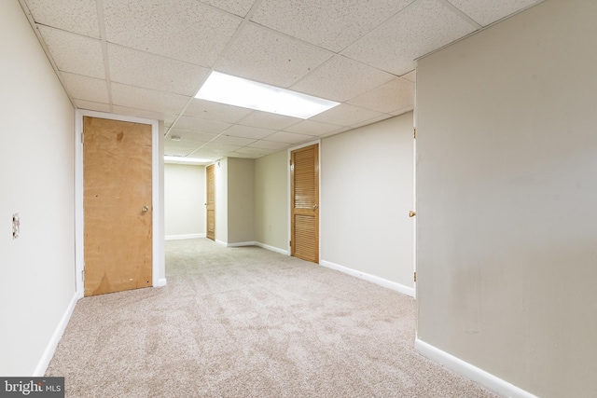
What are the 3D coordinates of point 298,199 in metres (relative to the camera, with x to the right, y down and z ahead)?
(-0.01, 0.02, 5.25)

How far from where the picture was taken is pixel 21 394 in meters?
1.33

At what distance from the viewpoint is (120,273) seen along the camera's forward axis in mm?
3326

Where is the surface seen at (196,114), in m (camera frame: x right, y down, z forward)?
(-1.20, -1.00, 3.23)

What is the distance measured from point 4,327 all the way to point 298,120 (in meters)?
3.09

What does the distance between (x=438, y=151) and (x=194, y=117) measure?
278 centimetres

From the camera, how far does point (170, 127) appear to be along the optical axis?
3828 mm

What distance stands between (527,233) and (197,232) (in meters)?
7.75

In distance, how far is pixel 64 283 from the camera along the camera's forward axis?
8.32ft

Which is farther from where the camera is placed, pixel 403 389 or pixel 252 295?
pixel 252 295

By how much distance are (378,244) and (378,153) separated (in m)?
1.20

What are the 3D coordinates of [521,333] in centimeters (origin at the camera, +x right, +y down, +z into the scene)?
(120, 72, 148)

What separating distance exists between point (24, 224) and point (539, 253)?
2.74m

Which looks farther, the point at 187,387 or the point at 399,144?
the point at 399,144

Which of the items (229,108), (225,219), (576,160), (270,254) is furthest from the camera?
(225,219)

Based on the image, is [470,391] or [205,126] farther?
[205,126]

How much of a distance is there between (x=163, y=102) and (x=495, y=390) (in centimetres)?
351

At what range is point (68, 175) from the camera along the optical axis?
2746mm

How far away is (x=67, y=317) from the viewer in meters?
2.49

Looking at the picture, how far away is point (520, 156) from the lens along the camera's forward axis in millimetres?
1498

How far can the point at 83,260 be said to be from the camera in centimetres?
314

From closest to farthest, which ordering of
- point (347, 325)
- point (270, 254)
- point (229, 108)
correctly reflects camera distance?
point (347, 325) → point (229, 108) → point (270, 254)

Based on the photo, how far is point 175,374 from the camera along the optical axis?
1723 millimetres
